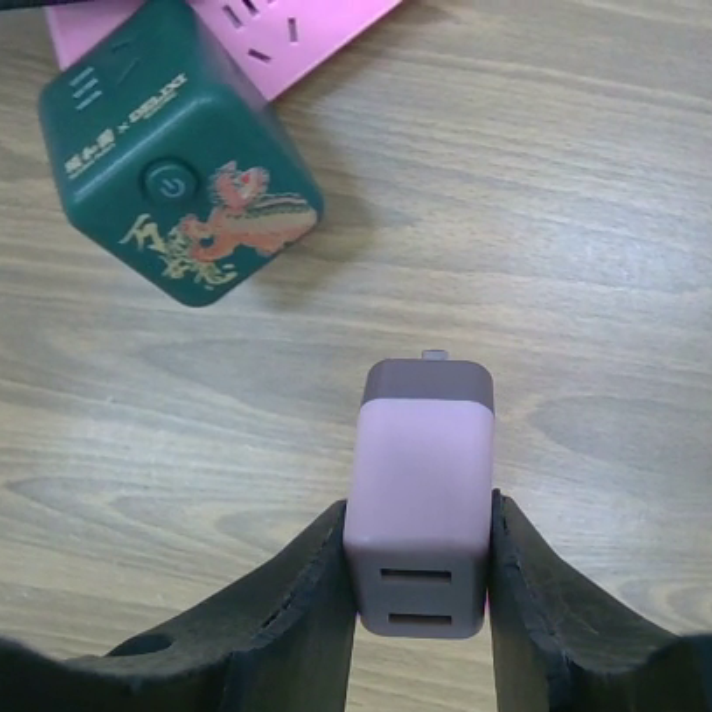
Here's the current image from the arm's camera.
**Question:** If the plug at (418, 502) were packed so it is in the same image column as the pink socket block at (279, 39), would that mean pushing it left?
**Answer:** yes

**Question:** To shift the view from the pink socket block at (279, 39) toward the plug, should the camera pan left or right?
**Answer:** right

**Question:** If one sentence says the dark green adapter is not left of centre and another says the dark green adapter is not right of centre, which sentence is wrong, the first or the second?
**Answer:** the first

**Question:** For which would a laser rangefinder at the camera measure a shorter light flight time: the dark green adapter or the plug?
**Answer:** the plug

**Question:** If they were exactly equal in size, which would fill more of the frame: the plug or the dark green adapter?
**Answer:** the plug

